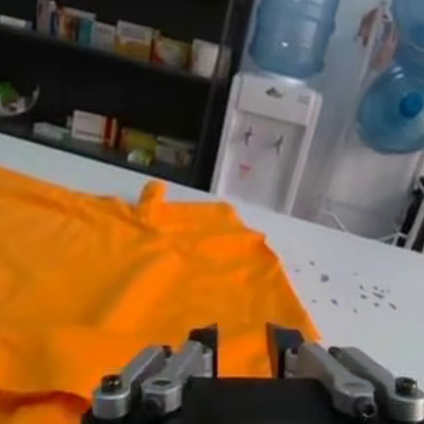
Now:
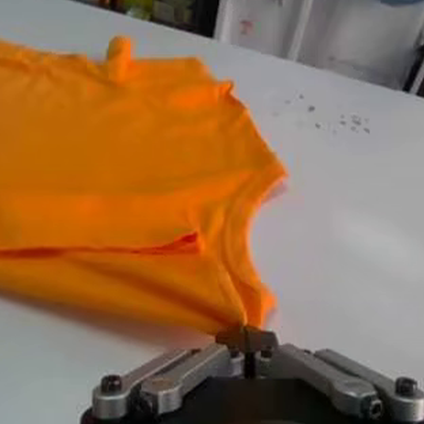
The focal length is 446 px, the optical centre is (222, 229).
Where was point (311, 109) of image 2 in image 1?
[325, 279]
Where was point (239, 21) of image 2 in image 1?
[238, 165]
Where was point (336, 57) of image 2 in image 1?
[332, 199]
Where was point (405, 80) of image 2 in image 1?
[402, 222]
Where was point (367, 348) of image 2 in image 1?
out of view
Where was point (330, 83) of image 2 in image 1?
[342, 244]
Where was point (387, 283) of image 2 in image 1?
out of view
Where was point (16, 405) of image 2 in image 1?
out of view
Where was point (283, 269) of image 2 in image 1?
out of view
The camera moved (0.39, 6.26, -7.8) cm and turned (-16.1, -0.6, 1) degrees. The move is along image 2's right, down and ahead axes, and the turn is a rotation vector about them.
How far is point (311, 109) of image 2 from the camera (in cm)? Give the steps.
Same point in image 1: (325, 279)
Lens distortion: small
Corrected for the turn = (325, 279) rotated by (16.1, 0.6, -1) degrees = (331, 151)
Shift in y = 151 − 109 = 42 px
Pixels from centre = 151 − 229 = -78 px
Depth = (focal length × move down − pixels from centre × move ahead) / shift = (446 × 6.26 − (-78) × (-7.8)) / 42 = (2791.96 − 608.4) / 42 = 2183.56 / 42 = 52.0 cm
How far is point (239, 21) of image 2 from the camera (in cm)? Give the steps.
Same point in image 1: (238, 165)
Lens distortion: small
Corrected for the turn = (238, 165) rotated by (16.1, 0.6, -1) degrees = (242, 28)
Shift in y = 28 − 21 = 7 px, too small to triangulate
Depth by eye ≈ 151.1 cm
